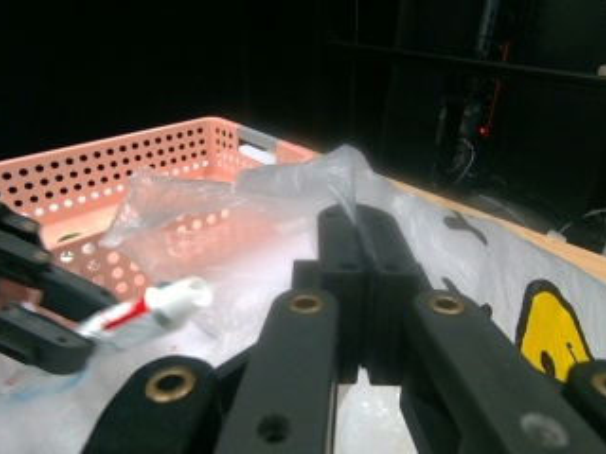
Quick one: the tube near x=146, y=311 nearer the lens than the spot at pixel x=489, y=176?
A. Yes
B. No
A.
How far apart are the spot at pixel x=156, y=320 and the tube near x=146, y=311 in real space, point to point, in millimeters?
5 mm.
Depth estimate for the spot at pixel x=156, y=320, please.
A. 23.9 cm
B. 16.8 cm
B.
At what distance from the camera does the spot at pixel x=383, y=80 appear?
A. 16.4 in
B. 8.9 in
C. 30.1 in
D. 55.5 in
D.
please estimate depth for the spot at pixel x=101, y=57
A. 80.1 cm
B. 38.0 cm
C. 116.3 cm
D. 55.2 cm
C.
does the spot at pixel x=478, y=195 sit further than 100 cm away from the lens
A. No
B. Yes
B.
